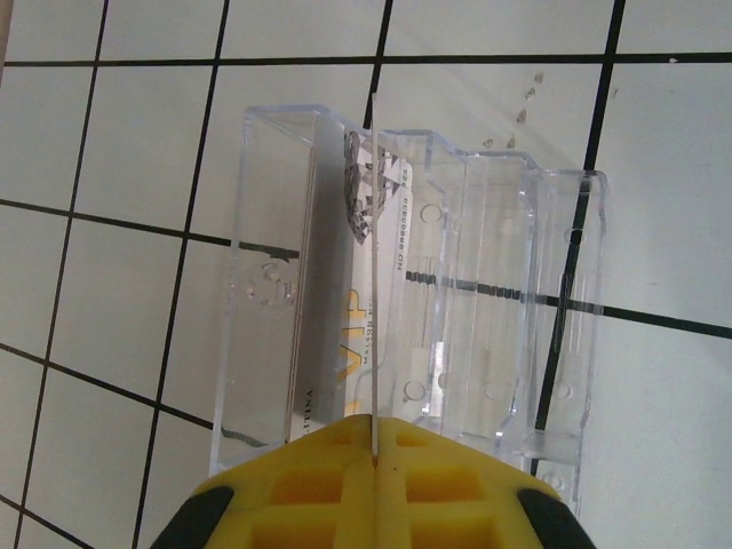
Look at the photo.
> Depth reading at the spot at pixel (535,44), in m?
About 0.190 meters from the camera.
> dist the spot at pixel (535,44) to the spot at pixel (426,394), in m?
Estimated: 0.157 meters.
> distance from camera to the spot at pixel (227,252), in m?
Roughly 0.245 meters.
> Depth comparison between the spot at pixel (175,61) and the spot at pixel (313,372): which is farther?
The more distant is the spot at pixel (175,61).
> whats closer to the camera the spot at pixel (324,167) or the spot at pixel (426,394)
The nearer one is the spot at pixel (324,167).
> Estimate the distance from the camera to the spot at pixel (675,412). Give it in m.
Somewhere near 0.165 meters.
